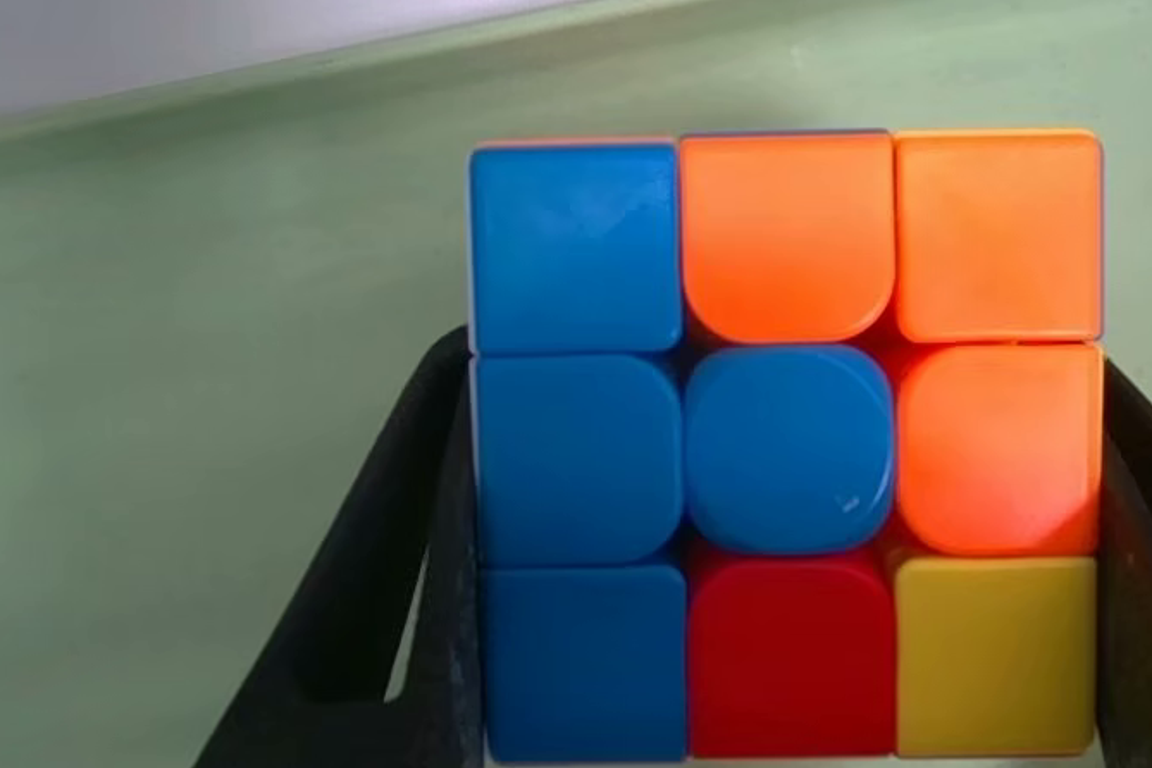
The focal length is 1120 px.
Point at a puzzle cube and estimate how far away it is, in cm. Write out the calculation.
Position in the image: (787, 443)
Opposite edges: (476, 450), (1099, 441)
Span in the image = √((1099 - 476)² + (450 - 441)²) = 623 px
Physical span ≈ 6.4 cm
Distance = focal length × physical span / span in the image = 1120 × 6.4 / 623 = 11.5 cm
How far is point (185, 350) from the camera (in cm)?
15.8
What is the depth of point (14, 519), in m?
0.157
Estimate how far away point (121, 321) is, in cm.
15.8
